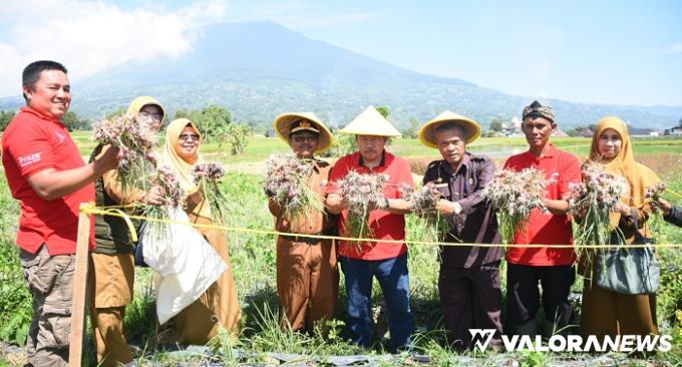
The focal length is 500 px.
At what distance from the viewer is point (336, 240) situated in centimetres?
404

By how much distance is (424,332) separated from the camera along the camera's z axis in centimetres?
438

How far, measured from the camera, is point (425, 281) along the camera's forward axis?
5414 mm

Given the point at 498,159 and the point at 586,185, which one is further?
the point at 498,159

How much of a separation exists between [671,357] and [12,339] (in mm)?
4917

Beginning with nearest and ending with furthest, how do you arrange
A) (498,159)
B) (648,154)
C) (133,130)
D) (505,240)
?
(133,130) → (505,240) → (498,159) → (648,154)

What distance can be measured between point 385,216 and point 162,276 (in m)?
1.67

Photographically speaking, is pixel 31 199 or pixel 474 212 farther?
pixel 474 212

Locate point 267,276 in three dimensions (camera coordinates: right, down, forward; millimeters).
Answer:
(-828, 1041, 5602)

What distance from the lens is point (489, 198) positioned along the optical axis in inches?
132

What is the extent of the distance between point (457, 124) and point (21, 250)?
300 cm

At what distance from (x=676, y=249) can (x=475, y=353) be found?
3.95m

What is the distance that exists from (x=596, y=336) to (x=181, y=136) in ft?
11.5

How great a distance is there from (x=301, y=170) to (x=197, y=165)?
776 mm

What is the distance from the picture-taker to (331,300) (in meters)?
4.00

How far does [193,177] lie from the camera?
367cm

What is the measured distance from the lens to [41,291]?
2.95 m

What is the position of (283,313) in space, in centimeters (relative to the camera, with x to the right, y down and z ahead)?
(-46, 104, 401)

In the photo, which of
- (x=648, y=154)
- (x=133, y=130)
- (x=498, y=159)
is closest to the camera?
(x=133, y=130)

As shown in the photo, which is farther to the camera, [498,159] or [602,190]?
[498,159]

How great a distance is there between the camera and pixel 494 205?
3.41 meters

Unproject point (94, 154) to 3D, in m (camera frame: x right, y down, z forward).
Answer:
(-1.62, -0.19, 3.28)

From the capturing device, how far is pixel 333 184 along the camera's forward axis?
365 centimetres
